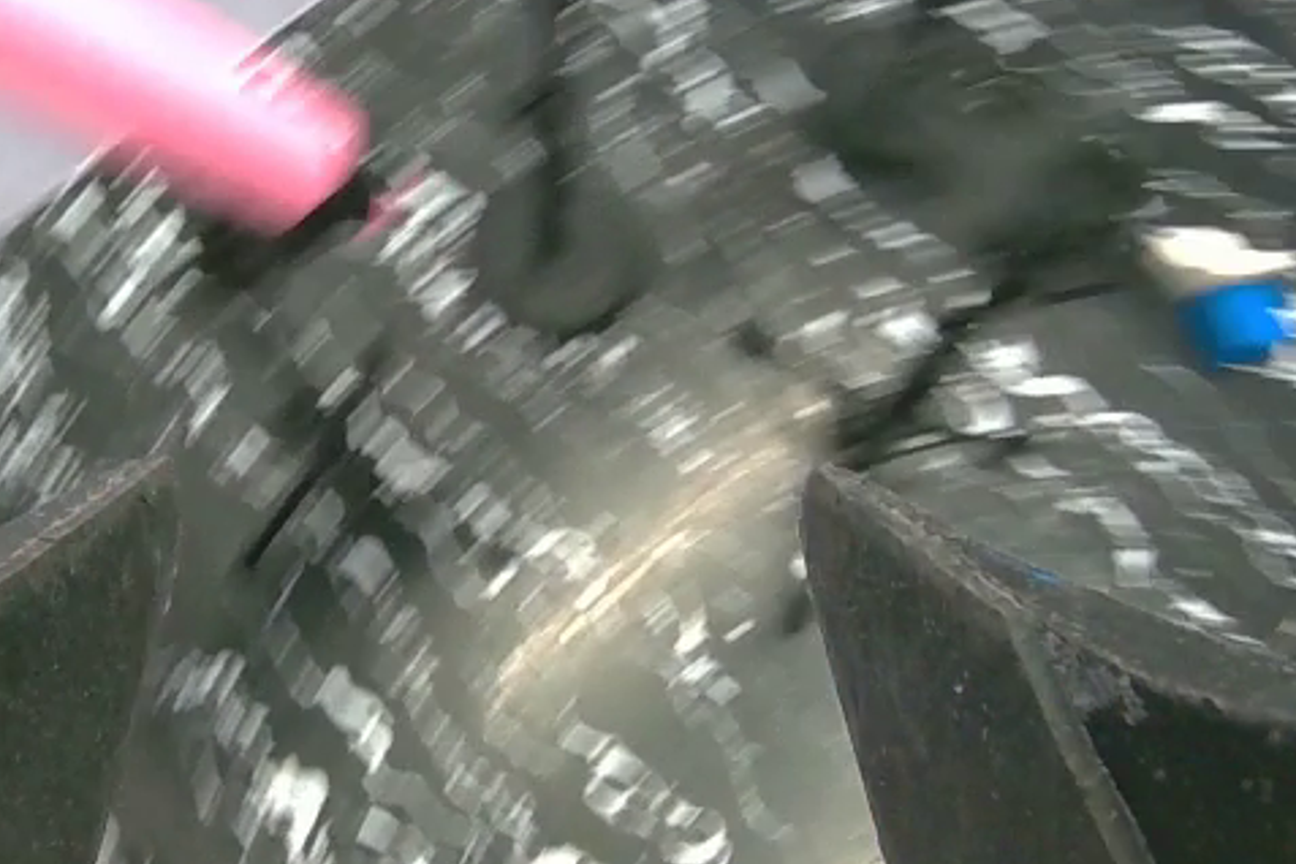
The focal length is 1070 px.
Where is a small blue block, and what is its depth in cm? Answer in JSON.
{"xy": [1237, 324], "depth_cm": 59.6}
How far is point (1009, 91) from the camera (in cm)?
70.0
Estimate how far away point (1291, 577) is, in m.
0.572
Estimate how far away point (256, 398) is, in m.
0.652
